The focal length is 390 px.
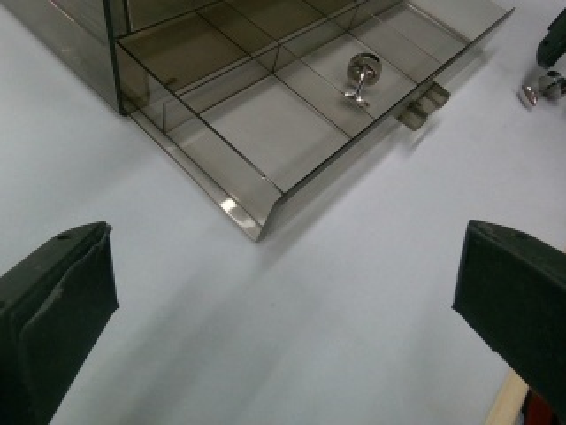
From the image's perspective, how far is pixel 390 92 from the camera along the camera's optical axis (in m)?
0.225

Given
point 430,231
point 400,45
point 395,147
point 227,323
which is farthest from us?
point 400,45

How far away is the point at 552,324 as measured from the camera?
0.229 ft

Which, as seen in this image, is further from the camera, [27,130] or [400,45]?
[400,45]

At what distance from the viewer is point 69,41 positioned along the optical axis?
0.159 meters

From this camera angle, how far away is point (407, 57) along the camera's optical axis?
0.250 meters

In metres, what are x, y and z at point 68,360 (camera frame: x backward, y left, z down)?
(-0.067, 0.039, 0.027)

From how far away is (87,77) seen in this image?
0.167 metres

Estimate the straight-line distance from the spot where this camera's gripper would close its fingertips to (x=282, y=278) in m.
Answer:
0.039

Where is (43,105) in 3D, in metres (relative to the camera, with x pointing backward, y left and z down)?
(-0.163, 0.108, -0.048)

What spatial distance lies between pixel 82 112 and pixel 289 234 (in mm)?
108

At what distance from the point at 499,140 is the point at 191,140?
0.174 m

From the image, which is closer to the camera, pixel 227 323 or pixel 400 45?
pixel 227 323

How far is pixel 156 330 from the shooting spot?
127 mm

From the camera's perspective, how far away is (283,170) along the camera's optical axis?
17.6 centimetres

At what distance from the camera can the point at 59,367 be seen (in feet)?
0.208

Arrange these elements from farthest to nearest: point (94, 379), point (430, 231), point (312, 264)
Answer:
1. point (430, 231)
2. point (312, 264)
3. point (94, 379)

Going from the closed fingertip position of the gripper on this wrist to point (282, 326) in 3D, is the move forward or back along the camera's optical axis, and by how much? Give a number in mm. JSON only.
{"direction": "forward", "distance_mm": 25}

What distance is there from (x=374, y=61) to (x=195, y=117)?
0.372ft

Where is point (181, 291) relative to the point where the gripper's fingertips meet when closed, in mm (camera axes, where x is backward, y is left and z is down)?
(-22, 36, 21)

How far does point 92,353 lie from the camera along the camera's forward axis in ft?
0.387

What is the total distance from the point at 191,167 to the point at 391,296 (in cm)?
9.8

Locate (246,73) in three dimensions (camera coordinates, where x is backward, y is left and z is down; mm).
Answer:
(-203, 20, -74)

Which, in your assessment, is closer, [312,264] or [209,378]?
[209,378]

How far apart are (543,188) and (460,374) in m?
0.121

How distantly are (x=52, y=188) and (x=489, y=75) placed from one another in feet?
0.874

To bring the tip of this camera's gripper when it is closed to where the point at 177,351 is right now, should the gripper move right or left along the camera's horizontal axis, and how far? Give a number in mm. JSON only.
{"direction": "left", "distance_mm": 34}
